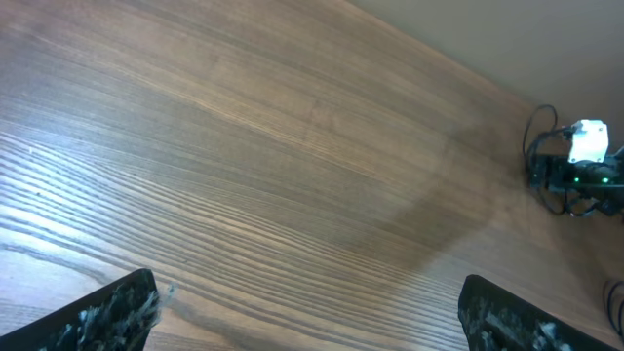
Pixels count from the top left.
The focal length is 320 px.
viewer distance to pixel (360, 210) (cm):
47.3
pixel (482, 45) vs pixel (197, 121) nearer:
pixel (197, 121)
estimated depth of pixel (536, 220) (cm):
62.3
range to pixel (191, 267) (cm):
35.8
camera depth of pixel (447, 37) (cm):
69.9
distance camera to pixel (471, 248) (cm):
52.9
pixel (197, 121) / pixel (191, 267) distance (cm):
19.1
